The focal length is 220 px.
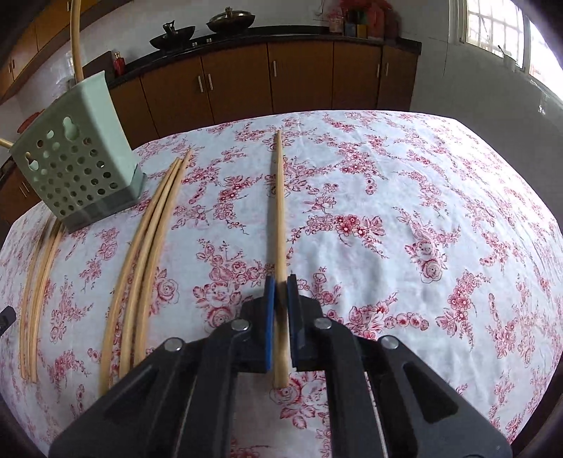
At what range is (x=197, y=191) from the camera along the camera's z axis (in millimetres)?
193

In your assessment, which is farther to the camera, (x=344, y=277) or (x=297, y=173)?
(x=297, y=173)

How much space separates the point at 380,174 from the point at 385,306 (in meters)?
0.14

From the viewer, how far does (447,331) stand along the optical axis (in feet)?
0.32

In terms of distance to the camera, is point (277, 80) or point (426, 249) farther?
point (277, 80)

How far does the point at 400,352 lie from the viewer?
0.05 metres

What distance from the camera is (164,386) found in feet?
0.14

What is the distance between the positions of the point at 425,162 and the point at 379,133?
3.17 inches

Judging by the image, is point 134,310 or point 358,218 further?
point 358,218

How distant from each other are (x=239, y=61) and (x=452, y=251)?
1293 millimetres

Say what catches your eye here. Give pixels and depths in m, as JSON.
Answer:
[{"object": "floral tablecloth", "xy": [404, 197], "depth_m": 0.176}]

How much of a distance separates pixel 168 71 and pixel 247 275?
1.29 m

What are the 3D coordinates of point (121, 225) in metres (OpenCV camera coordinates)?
(-0.156, -0.004, 0.172)

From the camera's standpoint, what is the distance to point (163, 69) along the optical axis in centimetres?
81.4

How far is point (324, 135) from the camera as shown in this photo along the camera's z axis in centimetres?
25.3

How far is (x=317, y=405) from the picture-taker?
0.274 feet

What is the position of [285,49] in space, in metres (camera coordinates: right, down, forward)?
(0.031, -1.032, 0.916)

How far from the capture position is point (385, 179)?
0.633 ft
